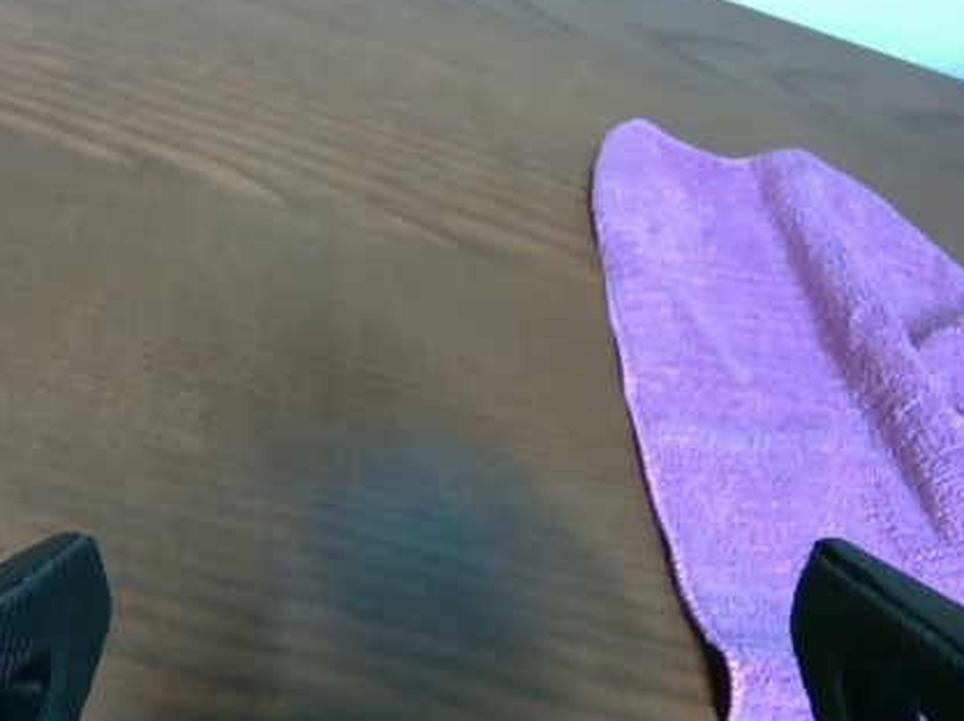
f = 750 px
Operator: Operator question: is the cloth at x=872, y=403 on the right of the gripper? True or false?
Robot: true
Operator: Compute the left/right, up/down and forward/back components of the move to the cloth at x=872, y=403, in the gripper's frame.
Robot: 18.8 cm to the right / 10.8 cm down / 20.6 cm forward
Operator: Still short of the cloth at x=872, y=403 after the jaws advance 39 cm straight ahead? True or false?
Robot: false
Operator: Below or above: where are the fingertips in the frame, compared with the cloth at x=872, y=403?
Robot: below
